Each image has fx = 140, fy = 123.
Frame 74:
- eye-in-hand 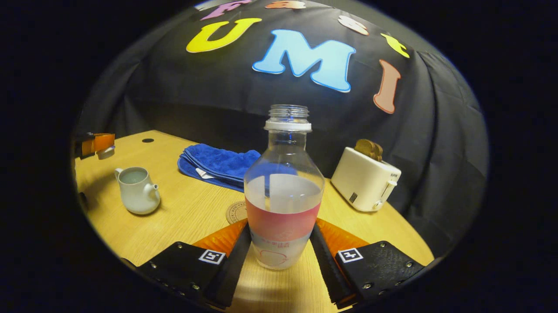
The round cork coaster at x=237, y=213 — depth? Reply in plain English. It's about 0.212 m away.
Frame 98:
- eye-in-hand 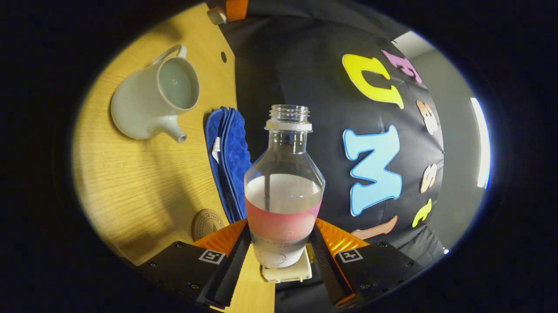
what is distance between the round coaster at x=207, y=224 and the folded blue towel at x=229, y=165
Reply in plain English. About 0.126 m.
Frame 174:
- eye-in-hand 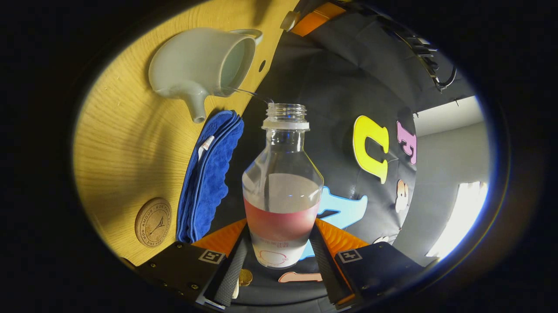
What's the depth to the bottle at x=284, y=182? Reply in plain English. 0.081 m.
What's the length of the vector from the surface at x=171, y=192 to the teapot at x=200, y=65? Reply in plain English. They're about 0.183 m apart.
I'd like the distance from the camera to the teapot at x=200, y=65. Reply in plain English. Roughly 0.050 m from the viewpoint.
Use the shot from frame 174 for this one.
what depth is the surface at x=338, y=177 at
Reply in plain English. Its depth is about 0.478 m.
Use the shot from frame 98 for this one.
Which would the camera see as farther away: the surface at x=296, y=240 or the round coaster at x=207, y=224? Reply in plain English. It's the round coaster at x=207, y=224.
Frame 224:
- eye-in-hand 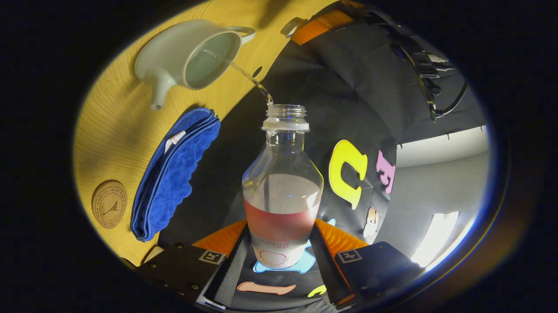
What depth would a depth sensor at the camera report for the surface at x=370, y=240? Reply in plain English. The surface at x=370, y=240 sits about 0.667 m away.
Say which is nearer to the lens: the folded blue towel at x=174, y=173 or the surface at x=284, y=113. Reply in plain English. Closer: the surface at x=284, y=113
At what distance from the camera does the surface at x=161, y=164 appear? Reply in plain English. The surface at x=161, y=164 sits about 0.158 m away.
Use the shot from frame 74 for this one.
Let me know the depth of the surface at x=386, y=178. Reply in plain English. About 0.265 m from the camera.
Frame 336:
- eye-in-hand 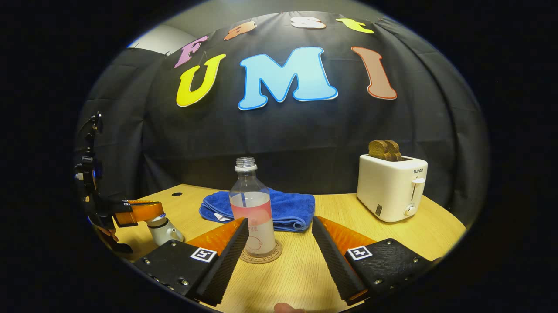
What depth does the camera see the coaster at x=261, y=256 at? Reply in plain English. 0.181 m from the camera.
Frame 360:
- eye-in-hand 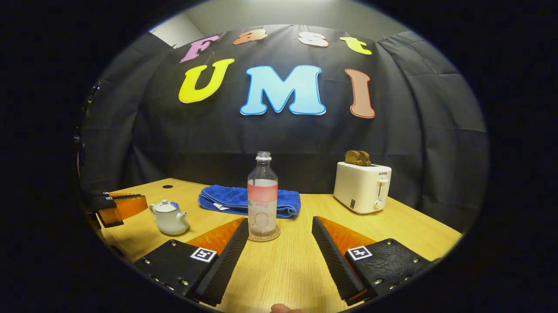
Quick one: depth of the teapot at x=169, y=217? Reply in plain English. About 0.179 m.
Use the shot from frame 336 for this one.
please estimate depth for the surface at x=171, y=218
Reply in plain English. I'd say 0.287 m.
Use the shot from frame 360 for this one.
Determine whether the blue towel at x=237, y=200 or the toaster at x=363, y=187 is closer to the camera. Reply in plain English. Should be the toaster.
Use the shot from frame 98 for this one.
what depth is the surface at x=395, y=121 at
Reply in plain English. I'd estimate 0.412 m.
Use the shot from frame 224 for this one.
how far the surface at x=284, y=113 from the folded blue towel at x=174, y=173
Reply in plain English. That's roughly 0.236 m.
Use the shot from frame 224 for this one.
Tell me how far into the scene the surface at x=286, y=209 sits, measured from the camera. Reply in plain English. The depth is 0.078 m.
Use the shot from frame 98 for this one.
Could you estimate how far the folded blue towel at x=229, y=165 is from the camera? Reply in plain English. About 0.243 m.
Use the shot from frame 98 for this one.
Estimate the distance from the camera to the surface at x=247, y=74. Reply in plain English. 0.414 m from the camera.
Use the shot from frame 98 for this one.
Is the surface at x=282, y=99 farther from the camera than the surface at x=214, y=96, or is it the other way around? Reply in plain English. The surface at x=282, y=99, I'd say.
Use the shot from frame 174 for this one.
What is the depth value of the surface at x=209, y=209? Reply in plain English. I'd say 0.254 m.
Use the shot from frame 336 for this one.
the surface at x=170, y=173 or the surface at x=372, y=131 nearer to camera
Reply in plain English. The surface at x=372, y=131 is nearer.
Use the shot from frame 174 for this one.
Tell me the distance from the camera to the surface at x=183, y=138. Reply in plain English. Depth: 0.154 m.
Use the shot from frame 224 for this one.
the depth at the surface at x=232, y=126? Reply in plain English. 0.437 m from the camera.
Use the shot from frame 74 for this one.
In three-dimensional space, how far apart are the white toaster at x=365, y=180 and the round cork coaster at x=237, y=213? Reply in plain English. Around 0.302 m.
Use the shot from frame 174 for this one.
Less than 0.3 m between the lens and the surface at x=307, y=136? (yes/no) no
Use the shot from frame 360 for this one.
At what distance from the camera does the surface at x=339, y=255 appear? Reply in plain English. Estimated at 0.065 m.
